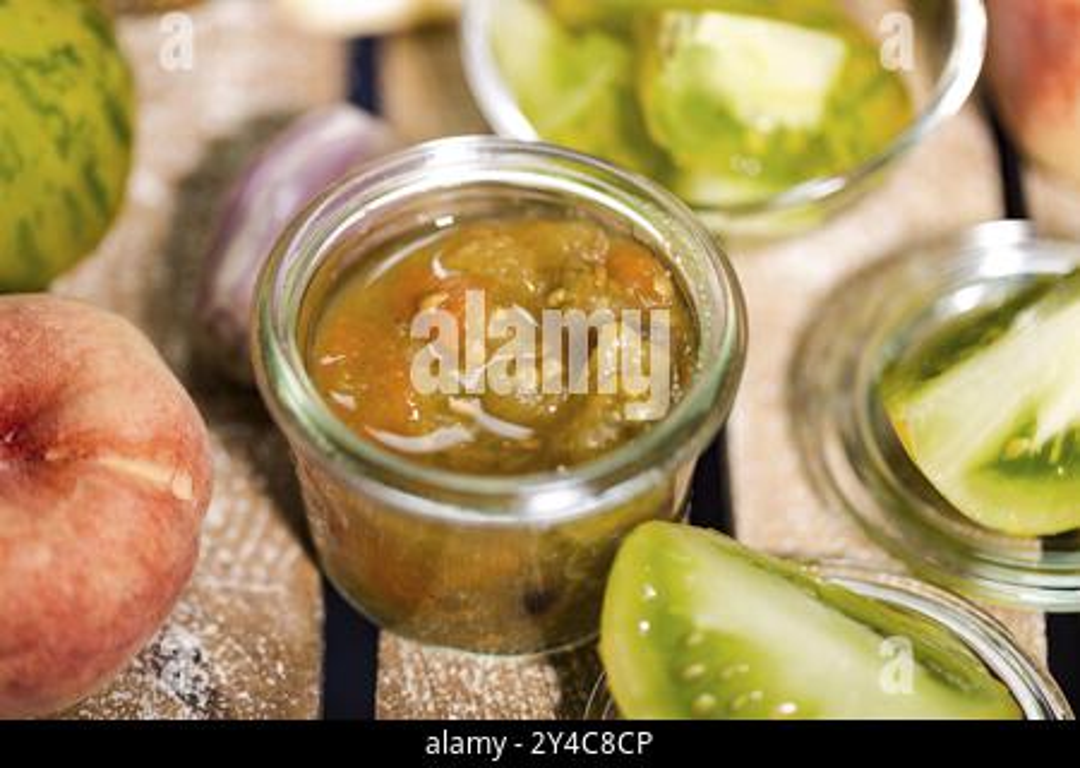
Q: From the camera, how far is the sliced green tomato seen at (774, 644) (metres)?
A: 0.432 metres
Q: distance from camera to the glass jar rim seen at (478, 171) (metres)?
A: 0.481 metres
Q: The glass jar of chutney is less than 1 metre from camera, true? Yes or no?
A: yes
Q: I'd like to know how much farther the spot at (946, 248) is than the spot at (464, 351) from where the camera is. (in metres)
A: 0.075 metres
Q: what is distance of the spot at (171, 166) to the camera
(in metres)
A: 0.545 metres
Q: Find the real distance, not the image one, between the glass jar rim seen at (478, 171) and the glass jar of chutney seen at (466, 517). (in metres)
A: 0.074 metres
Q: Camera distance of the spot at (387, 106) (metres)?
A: 0.559 metres
